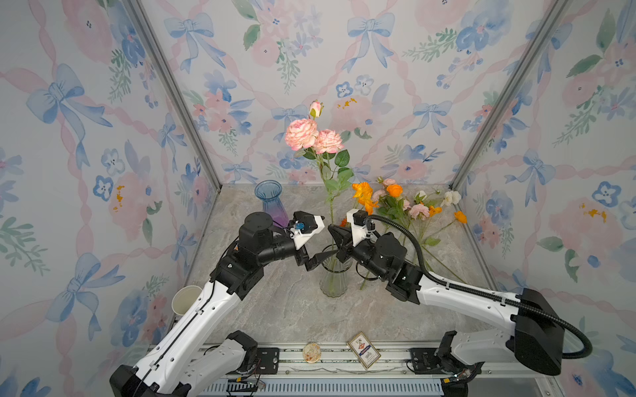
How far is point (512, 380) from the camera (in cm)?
75.9
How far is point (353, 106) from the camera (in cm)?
95.1
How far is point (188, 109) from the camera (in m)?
0.95
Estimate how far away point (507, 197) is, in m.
0.92
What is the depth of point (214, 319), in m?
0.45
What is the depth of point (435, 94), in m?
0.92
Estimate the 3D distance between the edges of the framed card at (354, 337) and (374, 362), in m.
0.09
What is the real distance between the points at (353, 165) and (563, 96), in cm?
72.9
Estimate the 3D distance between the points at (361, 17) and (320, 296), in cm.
91.5
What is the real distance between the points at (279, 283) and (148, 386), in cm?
55.3
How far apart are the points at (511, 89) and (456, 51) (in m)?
0.25
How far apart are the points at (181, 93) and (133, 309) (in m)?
0.74
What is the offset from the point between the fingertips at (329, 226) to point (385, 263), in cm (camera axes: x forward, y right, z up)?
-14.7, 12.5, -7.5
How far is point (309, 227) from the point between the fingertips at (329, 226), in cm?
21.0
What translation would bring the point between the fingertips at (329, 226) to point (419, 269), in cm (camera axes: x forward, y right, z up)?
-12.8, 21.0, -9.4
